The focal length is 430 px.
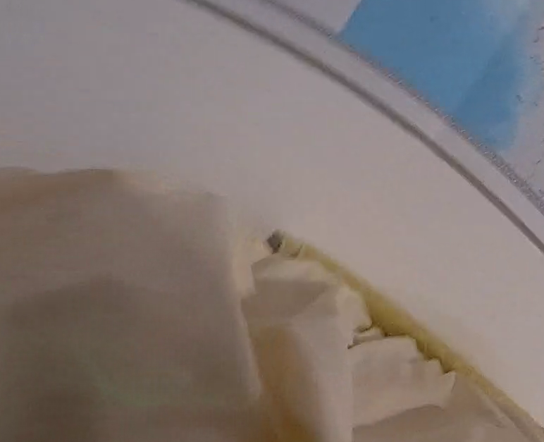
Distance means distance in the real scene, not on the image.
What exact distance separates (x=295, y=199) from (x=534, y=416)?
25.8 centimetres

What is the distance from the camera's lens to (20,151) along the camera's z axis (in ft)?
0.983

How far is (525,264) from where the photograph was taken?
0.794 ft

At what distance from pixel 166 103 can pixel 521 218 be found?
0.229 metres

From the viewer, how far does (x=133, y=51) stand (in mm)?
251

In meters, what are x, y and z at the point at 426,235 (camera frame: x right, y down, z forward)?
(0.095, 0.007, 0.254)

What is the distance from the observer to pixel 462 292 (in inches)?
10.26

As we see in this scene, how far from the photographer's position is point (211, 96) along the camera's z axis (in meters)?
0.253

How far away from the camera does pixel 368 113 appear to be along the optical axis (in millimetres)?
236

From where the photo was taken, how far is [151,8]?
23.7cm

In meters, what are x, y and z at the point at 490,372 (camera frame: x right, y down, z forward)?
(0.163, 0.102, 0.273)

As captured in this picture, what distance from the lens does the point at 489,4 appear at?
193 millimetres

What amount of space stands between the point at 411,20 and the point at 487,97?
0.057m

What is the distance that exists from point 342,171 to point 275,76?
0.067m

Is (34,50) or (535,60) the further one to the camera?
(34,50)

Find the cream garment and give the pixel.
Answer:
[77,371]
